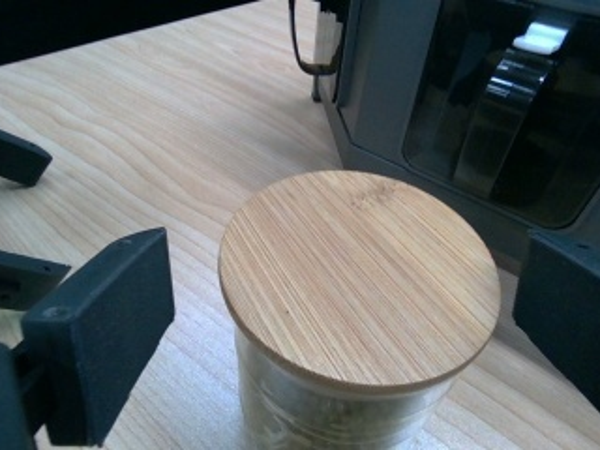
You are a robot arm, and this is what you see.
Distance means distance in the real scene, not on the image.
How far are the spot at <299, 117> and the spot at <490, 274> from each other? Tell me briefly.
approx 24.4 cm

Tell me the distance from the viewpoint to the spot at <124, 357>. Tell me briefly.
7.5 cm, roughly.

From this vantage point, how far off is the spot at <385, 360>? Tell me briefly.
Depth: 7.8 cm.

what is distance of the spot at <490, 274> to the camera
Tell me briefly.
Maybe 9.6 cm.

